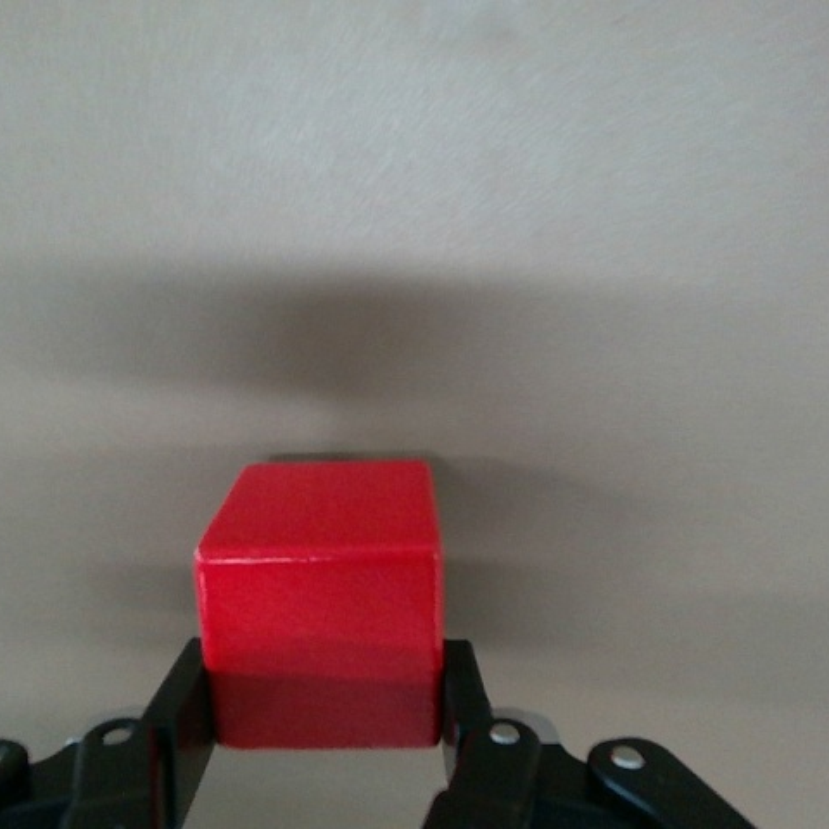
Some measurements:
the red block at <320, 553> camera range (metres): 0.131
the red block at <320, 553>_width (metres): 0.048
